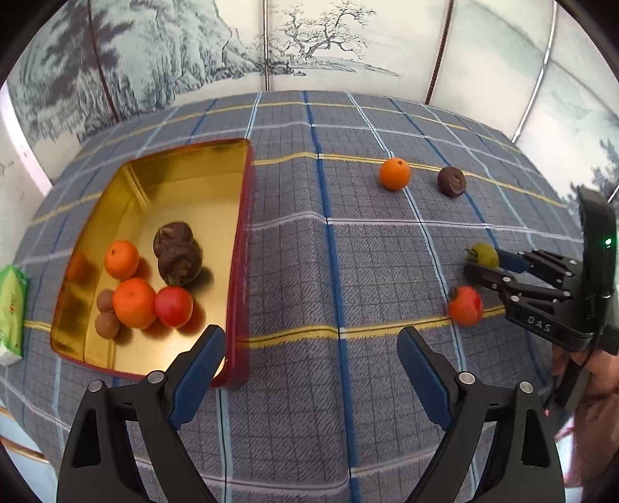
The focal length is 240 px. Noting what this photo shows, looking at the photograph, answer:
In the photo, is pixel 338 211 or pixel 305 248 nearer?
pixel 305 248

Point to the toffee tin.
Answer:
(242,271)

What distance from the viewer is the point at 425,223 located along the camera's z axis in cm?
23.6

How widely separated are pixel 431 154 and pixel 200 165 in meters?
0.34

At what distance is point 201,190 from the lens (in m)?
0.25

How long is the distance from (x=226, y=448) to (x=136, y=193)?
30.4 cm

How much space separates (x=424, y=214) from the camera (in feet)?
0.80

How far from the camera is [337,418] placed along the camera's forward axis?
125mm

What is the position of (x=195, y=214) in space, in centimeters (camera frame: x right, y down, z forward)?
(-12.3, -5.1, 23.0)

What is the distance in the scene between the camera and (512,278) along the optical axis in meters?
0.14

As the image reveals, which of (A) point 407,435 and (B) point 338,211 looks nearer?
(A) point 407,435

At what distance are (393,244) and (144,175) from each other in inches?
12.10

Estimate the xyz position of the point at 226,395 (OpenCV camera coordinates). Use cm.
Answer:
(-6.0, 9.5, 14.2)

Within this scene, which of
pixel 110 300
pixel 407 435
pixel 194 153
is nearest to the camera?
pixel 407 435

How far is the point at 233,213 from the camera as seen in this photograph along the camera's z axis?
0.761 ft

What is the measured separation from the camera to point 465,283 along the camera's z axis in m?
0.20

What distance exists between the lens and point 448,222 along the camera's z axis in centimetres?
24.0

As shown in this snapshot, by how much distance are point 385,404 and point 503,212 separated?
32.1 centimetres
